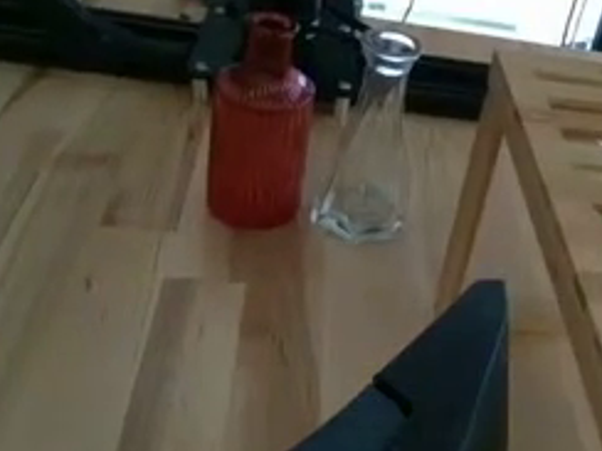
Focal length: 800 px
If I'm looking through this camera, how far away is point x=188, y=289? Approximately 47 cm.
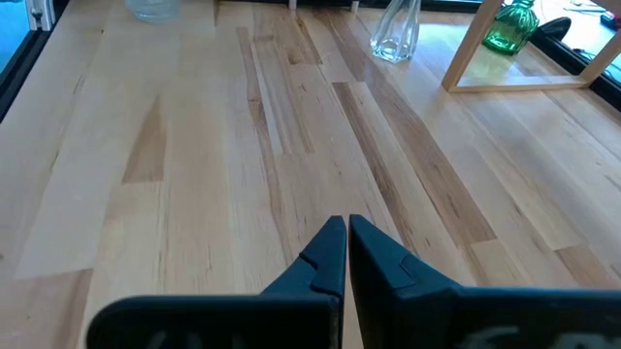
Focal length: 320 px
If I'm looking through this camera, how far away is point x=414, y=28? Approximately 42 cm.
